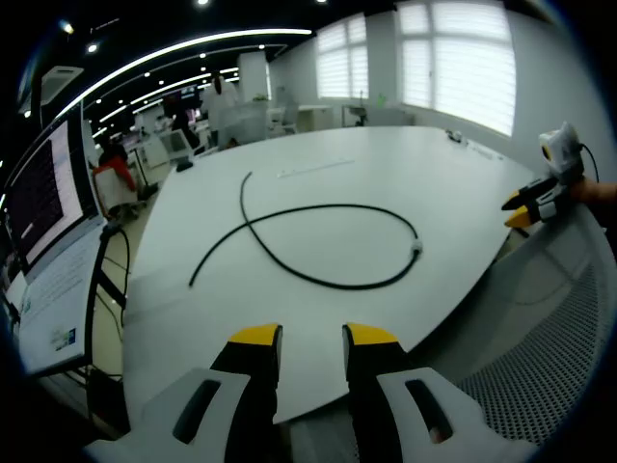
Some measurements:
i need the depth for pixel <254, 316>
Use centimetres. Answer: 26.0 centimetres
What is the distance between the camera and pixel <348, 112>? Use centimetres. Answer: 289.0 centimetres
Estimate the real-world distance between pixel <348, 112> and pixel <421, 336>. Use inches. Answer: 135.7 inches
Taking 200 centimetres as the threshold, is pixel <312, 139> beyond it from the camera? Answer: no
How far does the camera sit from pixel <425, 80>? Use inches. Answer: 67.8 inches
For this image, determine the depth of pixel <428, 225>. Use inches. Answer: 15.6 inches
